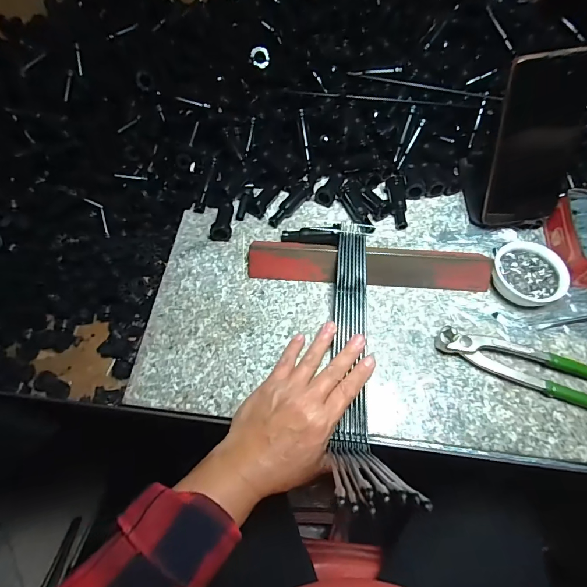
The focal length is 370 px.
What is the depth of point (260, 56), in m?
0.480
